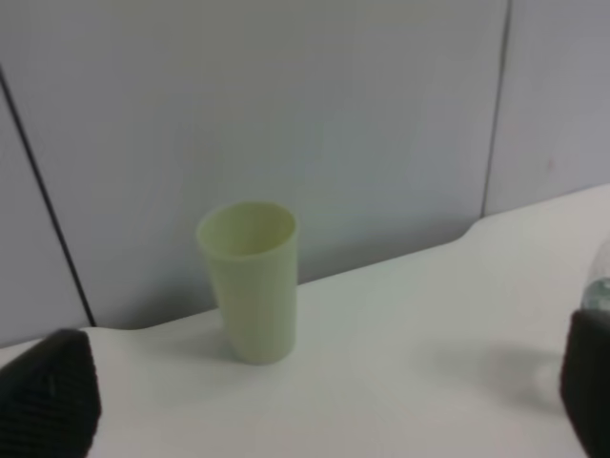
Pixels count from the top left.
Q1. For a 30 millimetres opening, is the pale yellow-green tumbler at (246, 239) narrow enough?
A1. no

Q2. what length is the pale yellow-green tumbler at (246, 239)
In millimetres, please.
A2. Around 129 millimetres long.

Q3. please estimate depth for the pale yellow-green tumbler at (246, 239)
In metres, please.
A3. 0.462 metres from the camera.

